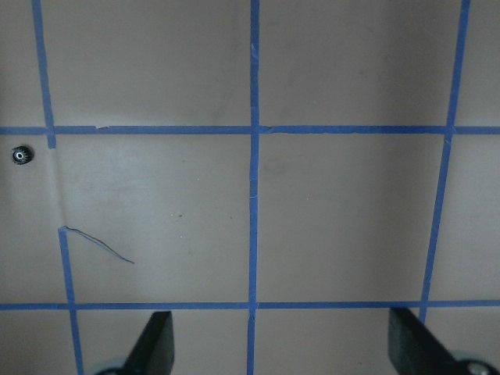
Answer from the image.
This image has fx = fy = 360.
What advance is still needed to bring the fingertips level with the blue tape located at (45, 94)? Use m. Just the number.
0.278
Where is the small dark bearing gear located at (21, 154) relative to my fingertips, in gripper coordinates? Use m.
left: 0.291, up: 0.070, forward: 0.280
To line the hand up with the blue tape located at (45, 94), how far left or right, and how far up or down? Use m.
left: 0.256, up: 0.140
